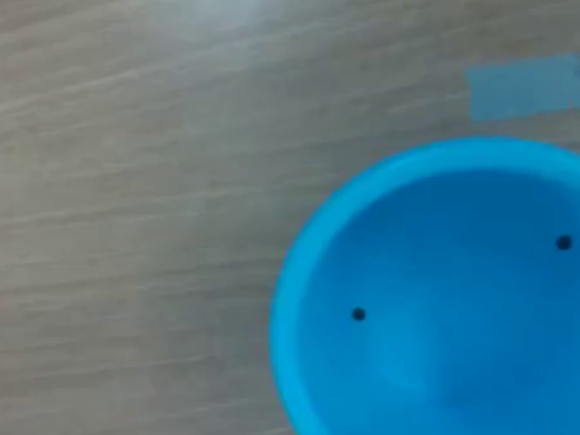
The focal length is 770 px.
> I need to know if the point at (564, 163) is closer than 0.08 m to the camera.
No.
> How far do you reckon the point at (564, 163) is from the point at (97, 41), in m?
About 0.156 m.
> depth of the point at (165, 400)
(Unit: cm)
Estimated at 27.9 cm.
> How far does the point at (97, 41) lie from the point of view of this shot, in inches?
10.2 in.
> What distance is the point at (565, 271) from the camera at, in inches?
That's 9.6 in.
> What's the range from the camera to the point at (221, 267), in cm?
Somewhere near 26.7 cm.
